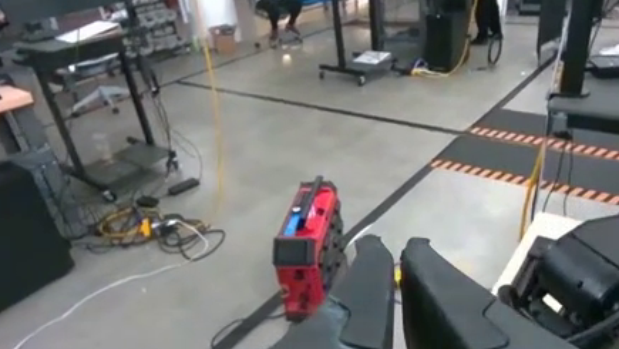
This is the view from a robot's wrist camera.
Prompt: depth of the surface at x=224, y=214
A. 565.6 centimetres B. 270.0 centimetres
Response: B.

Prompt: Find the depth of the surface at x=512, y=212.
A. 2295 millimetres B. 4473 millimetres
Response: A.

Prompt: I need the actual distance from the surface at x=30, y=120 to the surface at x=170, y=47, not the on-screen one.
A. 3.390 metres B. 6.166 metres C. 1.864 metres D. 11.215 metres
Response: A.

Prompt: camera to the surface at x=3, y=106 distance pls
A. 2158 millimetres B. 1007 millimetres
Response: A.

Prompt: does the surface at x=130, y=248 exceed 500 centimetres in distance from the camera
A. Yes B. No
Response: B.

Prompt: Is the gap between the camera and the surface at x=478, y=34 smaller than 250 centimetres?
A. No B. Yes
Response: A.

